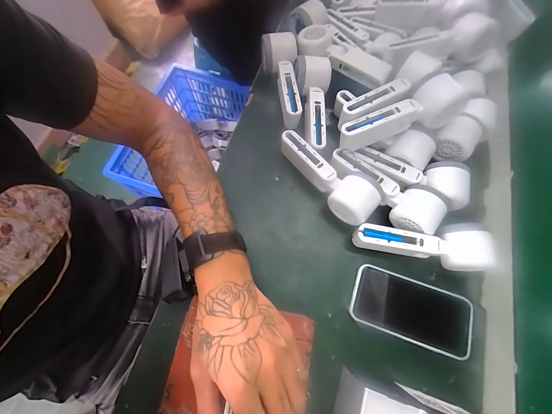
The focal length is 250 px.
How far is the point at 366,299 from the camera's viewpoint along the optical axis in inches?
12.81

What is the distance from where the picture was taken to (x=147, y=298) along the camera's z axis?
1.370 feet

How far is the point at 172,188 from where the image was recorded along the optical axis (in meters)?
0.294

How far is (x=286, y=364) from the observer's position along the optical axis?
0.713ft

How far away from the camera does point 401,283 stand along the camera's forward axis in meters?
0.332

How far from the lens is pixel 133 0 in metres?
1.177

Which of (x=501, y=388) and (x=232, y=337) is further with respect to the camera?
(x=501, y=388)

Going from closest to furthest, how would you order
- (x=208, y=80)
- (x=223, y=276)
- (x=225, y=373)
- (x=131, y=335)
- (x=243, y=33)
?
1. (x=225, y=373)
2. (x=223, y=276)
3. (x=131, y=335)
4. (x=243, y=33)
5. (x=208, y=80)

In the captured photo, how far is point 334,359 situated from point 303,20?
1.712ft

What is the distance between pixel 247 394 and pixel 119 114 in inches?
11.86

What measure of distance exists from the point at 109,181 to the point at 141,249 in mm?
508

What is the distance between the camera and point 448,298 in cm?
31.2

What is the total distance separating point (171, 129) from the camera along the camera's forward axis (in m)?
0.304

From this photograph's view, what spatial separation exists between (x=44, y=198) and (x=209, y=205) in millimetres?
165

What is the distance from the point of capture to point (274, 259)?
34.4 cm

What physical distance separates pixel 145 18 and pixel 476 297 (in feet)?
5.383

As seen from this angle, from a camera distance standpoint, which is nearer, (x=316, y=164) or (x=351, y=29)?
(x=316, y=164)

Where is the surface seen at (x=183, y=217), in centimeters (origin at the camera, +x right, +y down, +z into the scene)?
(-10.5, 1.2, 27.9)

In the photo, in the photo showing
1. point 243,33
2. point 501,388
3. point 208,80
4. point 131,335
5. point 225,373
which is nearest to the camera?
point 225,373

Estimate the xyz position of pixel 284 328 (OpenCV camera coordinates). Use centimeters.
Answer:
(0.8, 11.9, 24.2)

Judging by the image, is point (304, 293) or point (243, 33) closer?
point (304, 293)

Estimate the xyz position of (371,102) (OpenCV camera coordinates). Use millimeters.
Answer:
(129, -140, 330)

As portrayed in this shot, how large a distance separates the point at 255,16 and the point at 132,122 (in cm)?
44.5
